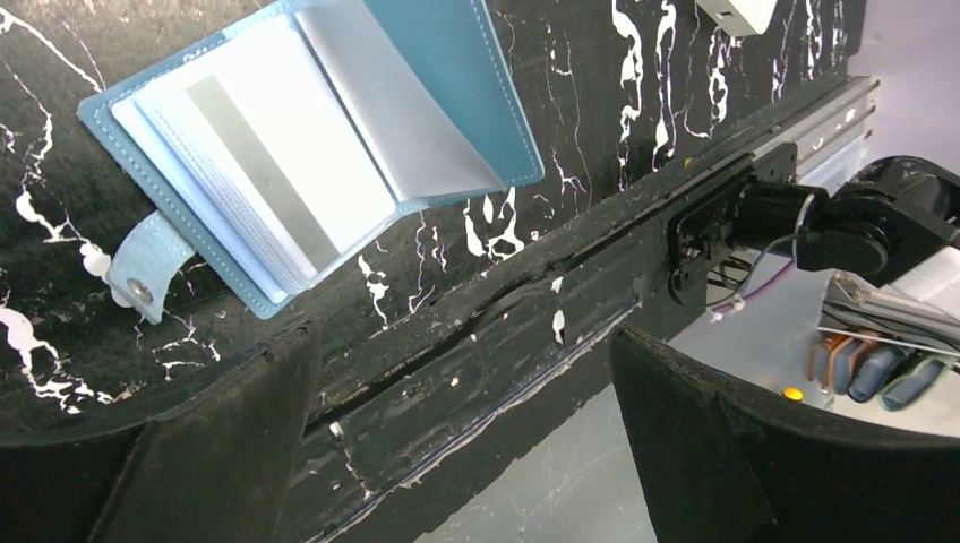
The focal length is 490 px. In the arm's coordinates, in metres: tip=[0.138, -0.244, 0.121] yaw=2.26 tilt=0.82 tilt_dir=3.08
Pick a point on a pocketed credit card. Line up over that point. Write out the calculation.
Pocketed credit card: at (266, 170)
Spot straight below the gripper: (344, 264)
Gap right in the image ≈ -0.028 m
Gap up in the image ≈ 0.044 m
Image right, in the arm's axes = (cos(yaw), sin(yaw)) = (cos(2.26), sin(2.26)) = (-0.636, 0.772)
Image up, in the arm's axes = (-sin(yaw), cos(yaw)) = (-0.772, -0.636)
Move = gap right · image right + gap up · image up = -0.028 · (-0.636, 0.772) + 0.044 · (-0.772, -0.636) = (-0.016, -0.050) m
Goal = tip + move = (0.138, -0.244) + (-0.016, -0.050) = (0.122, -0.294) m
Distance to move = √((-0.016)² + (-0.050)²) = 0.052 m
Lined up to begin with (within 0.02 m)? 0.052 ≥ 0.02, so no
